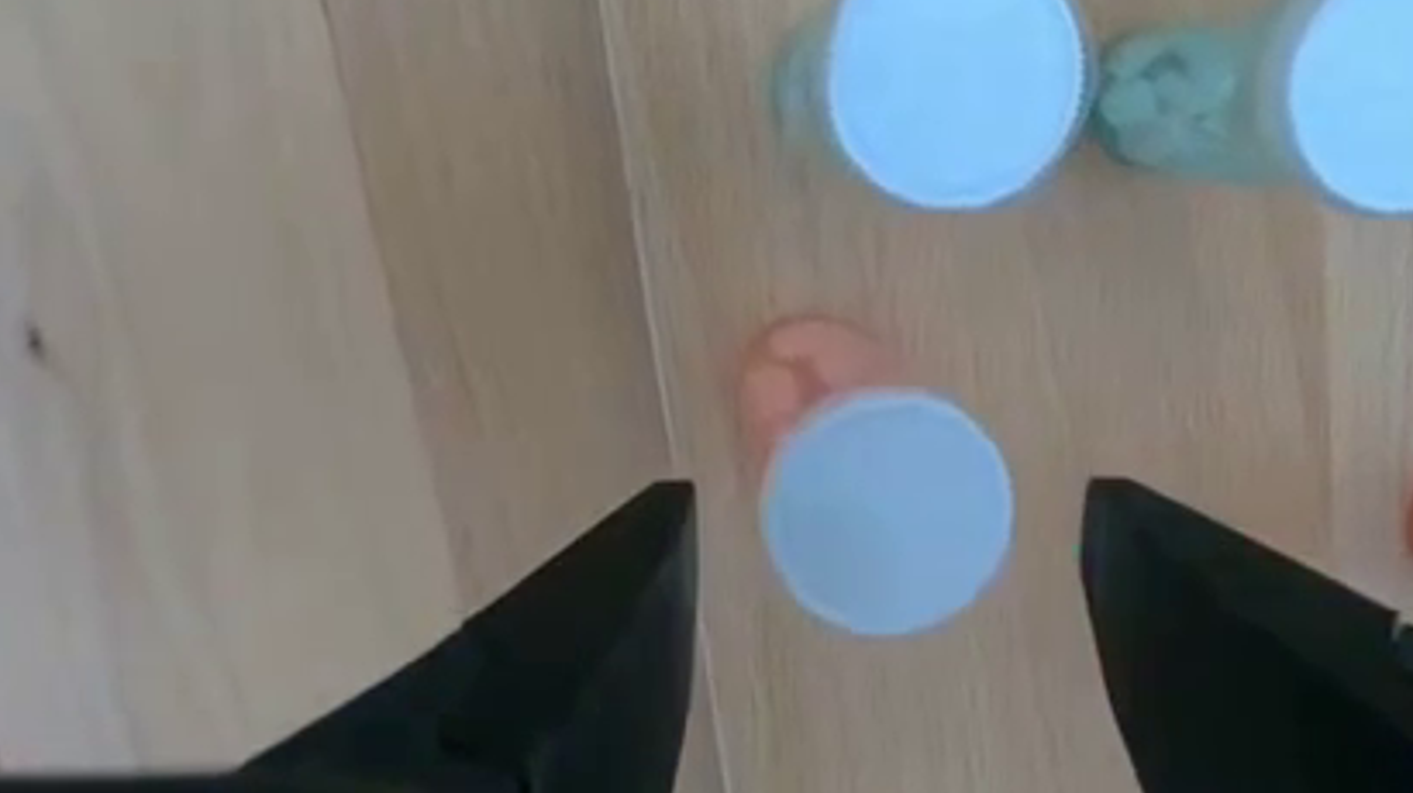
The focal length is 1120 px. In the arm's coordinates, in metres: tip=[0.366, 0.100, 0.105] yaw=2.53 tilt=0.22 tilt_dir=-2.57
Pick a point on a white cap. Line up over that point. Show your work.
White cap: pixel (883, 512)
Going straight down, the gripper lands at: (891, 521)
Gap right in the picture ≈ -0.001 m
Gap up in the picture ≈ 0.001 m
Picture right, in the arm's axes = (cos(yaw), sin(yaw)) = (cos(2.53), sin(2.53)) = (-0.819, 0.574)
Picture up, in the arm's axes = (-sin(yaw), cos(yaw)) = (-0.574, -0.819)
Move = gap right × picture right + gap up × picture up = -0.001 × (-0.819, 0.574) + 0.001 × (-0.574, -0.819) = (0.000, -0.001) m
New position = tip + move = (0.366, 0.100) + (0.000, -0.001) = (0.366, 0.099) m
Distance to move = √(0.000² + (-0.001)²) = 0.001 m
Lined up before the move (within 0.02 m)? 0.001 < 0.02, so yes
